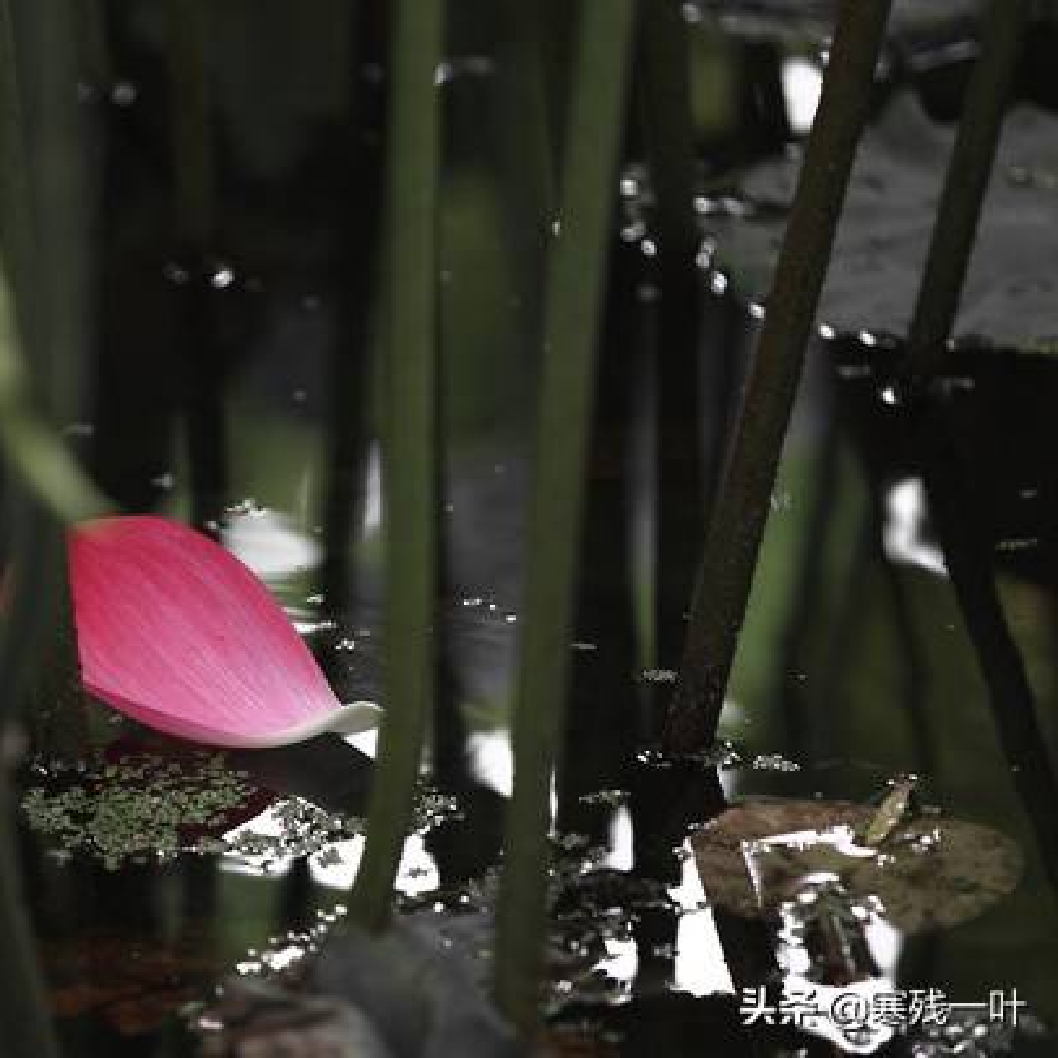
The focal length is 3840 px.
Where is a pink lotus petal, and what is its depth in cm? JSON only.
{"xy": [194, 639], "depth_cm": 112.9}
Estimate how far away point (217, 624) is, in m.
1.133
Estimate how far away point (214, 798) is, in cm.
116.2
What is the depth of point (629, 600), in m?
1.286
